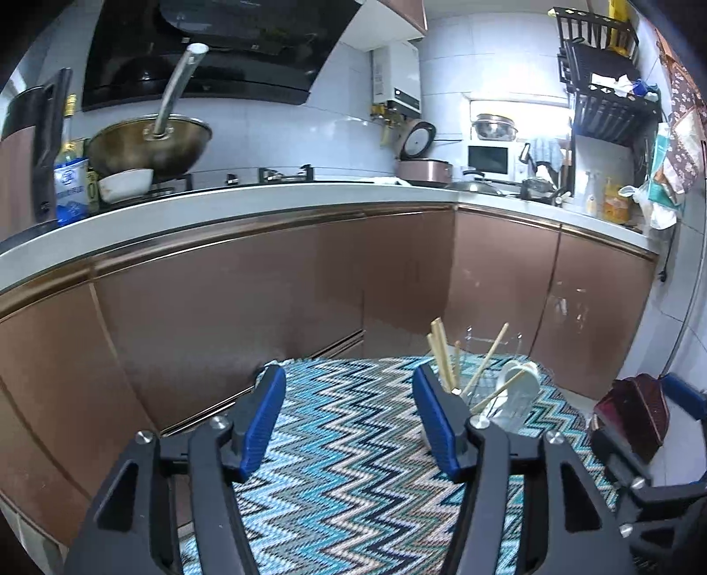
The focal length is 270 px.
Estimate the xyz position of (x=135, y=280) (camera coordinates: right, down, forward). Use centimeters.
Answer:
(-30.2, -2.5, 29.4)

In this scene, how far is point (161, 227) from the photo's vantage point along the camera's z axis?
30.0cm

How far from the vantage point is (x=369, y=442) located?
35.4 cm

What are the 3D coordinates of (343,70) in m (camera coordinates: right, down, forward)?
(-0.032, -1.181, 1.039)

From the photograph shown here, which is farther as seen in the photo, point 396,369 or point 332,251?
point 332,251

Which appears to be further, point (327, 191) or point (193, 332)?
point (327, 191)

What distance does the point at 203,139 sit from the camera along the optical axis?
469 mm

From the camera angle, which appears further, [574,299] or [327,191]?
[574,299]

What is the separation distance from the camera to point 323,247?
1.824 ft

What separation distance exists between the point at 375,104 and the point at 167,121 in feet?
4.185

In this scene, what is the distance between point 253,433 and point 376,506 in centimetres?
28.5

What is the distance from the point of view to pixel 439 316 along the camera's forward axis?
117.5 centimetres

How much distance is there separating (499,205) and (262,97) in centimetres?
100.8

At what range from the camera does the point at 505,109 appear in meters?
1.171

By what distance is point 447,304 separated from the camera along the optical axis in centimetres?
119.3

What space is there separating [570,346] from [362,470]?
102.0cm

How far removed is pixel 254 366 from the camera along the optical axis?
50.2 cm

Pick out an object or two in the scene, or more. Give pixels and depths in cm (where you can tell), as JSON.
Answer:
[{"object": "holder", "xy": [495, 389]}, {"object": "cloth", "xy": [345, 465], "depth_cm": 31.9}]
